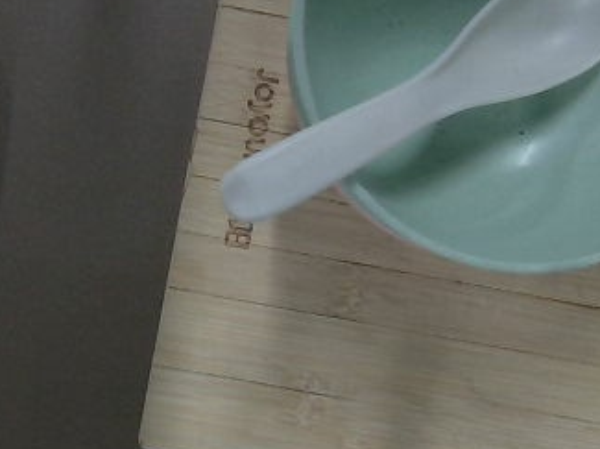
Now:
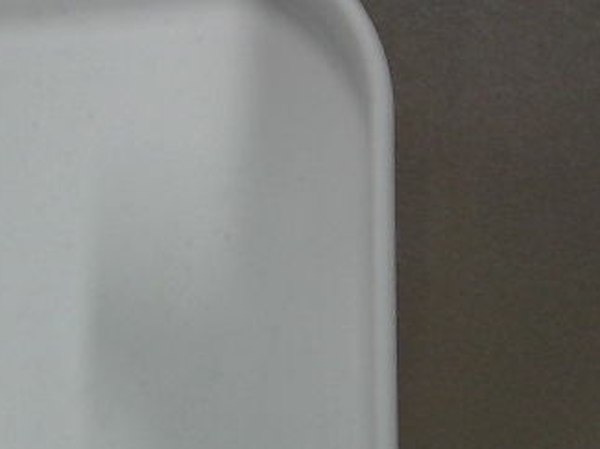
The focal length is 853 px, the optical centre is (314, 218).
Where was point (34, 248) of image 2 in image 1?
out of view
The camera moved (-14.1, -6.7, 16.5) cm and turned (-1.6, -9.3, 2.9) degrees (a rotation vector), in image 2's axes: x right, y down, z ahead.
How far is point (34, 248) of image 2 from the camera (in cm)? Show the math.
In image 1: out of view, so can't triangulate
Depth: about 20.5 cm
